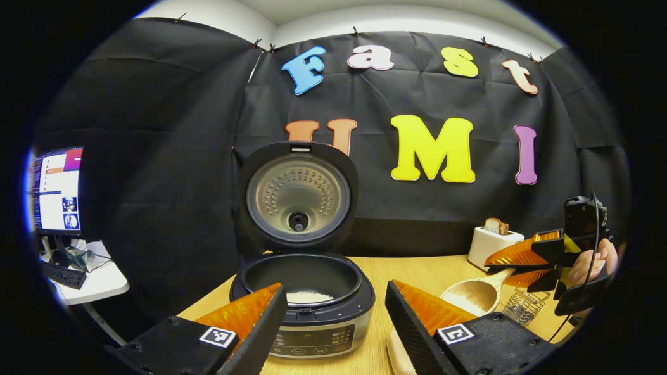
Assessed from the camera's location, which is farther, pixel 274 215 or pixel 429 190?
pixel 429 190

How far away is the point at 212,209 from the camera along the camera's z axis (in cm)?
77.6

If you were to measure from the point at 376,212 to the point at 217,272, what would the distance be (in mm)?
794

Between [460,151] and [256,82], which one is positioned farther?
[256,82]

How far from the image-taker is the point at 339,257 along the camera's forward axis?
360mm

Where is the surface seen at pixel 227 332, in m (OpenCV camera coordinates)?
(-0.049, 0.072, 0.057)

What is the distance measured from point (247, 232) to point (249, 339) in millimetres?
318

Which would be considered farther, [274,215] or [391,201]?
[391,201]

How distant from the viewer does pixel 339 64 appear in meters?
0.794

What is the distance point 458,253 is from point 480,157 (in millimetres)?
436

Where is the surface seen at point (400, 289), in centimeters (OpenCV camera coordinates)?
(4.5, 7.8, 11.5)

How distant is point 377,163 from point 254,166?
0.513 meters

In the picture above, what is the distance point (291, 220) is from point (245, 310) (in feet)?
0.897

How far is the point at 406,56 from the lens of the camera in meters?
0.691

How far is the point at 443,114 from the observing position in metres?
0.645

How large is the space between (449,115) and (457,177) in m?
0.274

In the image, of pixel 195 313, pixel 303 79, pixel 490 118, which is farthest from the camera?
pixel 303 79

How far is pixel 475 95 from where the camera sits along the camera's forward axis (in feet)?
1.937

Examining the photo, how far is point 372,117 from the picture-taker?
2.423 ft

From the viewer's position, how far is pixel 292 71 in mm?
867

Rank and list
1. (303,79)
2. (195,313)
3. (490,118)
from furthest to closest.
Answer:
(303,79) → (490,118) → (195,313)

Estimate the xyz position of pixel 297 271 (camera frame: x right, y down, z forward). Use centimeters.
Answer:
(-7.3, 18.8, 36.3)

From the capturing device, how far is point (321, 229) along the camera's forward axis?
14.56 inches
